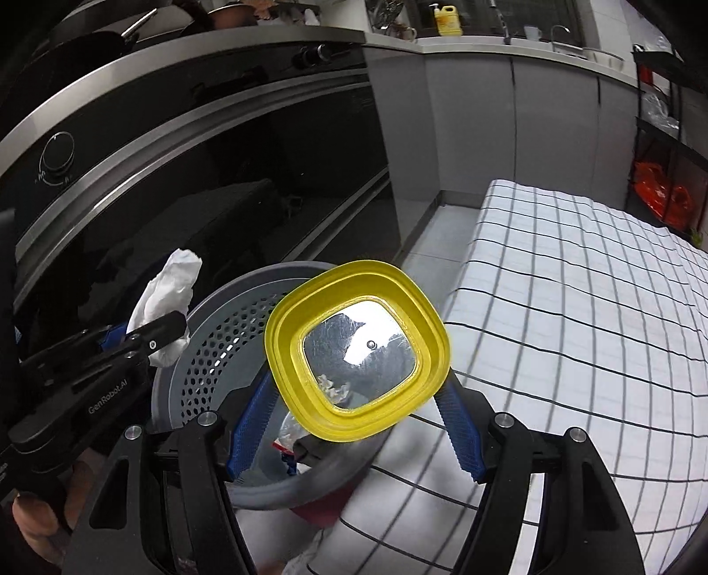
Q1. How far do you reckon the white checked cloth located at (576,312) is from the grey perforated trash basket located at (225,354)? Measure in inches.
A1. About 17.0 in.

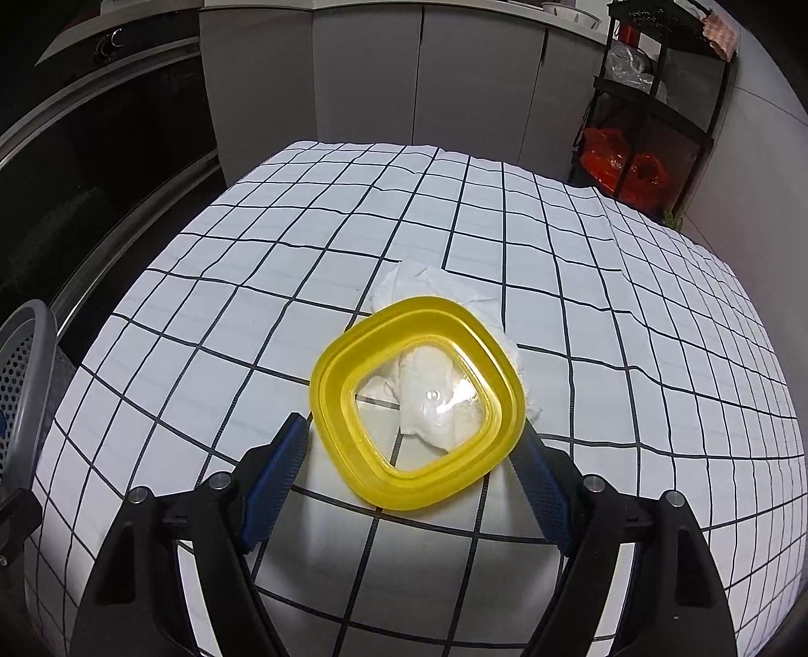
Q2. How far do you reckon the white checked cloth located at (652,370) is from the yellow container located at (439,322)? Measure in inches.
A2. About 5.8 in.

